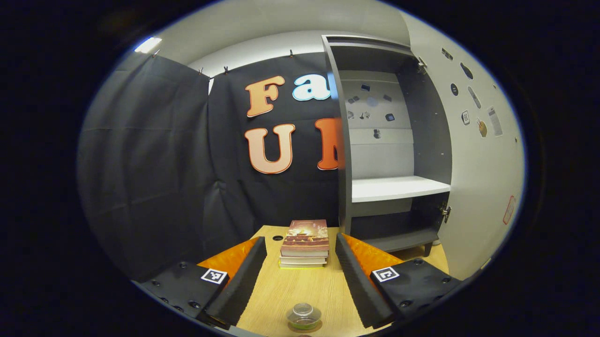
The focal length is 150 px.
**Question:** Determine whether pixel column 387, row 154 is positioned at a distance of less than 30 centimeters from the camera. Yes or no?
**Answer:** no

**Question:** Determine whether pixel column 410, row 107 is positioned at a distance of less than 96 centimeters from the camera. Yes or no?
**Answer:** yes

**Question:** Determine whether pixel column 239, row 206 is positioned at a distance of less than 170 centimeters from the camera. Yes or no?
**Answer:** yes

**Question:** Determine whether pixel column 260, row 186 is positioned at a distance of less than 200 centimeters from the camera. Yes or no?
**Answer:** yes

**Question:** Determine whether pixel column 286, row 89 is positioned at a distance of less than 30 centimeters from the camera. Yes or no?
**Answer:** no

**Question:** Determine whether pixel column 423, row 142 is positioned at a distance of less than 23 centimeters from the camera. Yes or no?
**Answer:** no

